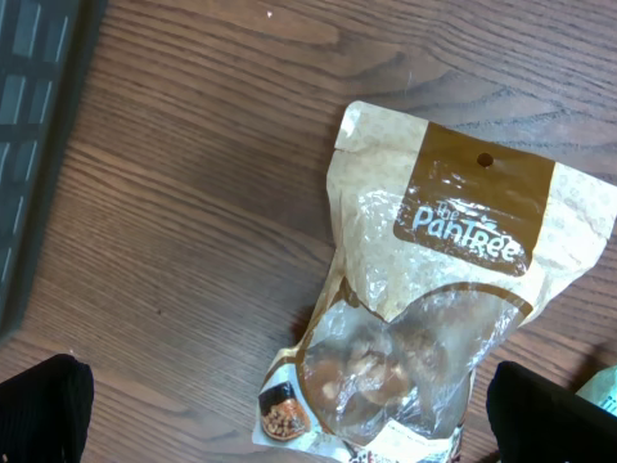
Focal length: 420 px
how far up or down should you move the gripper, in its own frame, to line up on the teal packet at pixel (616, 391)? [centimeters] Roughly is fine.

down 10 cm

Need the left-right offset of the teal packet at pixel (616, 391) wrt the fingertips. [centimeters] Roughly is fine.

right 18 cm

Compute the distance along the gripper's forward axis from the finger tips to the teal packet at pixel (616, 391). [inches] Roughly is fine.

4 in

